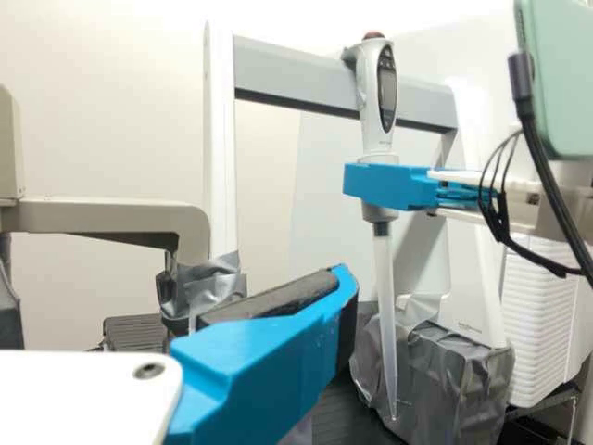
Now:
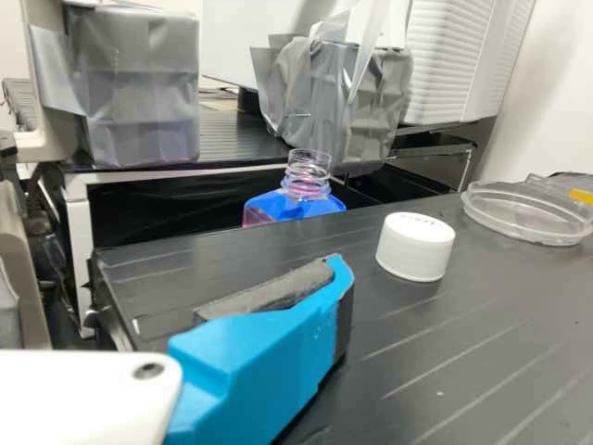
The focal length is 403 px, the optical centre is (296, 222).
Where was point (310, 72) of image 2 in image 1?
[409, 361]
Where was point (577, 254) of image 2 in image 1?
out of view
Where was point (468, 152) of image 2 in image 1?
[572, 398]
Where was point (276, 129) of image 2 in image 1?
[369, 399]
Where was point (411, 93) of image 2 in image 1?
[515, 375]
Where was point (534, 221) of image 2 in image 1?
out of view
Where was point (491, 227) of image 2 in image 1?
out of view
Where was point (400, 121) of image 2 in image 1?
[508, 405]
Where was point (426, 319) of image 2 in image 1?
out of view
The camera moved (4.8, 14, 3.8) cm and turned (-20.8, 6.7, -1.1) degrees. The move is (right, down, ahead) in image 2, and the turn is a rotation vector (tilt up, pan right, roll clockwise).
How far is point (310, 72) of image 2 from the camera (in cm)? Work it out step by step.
Match in image 1: (409, 361)
Lens distortion: small
With the camera's turn undone = (409, 361) rotated by (20.8, -6.7, 1.1) degrees = (353, 209)
Shift in y = 209 - 72 = 137 px
Pixels from centre = 209 - 222 = -13 px
Depth = (focal length · move down - pixels from centre · move ahead) / shift = (403 · 14 - (-13) · 3.8) / 137 = (5642 - (-49.4)) / 137 = 5691.4 / 137 = 41.5 cm
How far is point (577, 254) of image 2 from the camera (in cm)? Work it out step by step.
Match in image 1: out of view, so can't triangulate
Estimated depth ≈ 28.8 cm
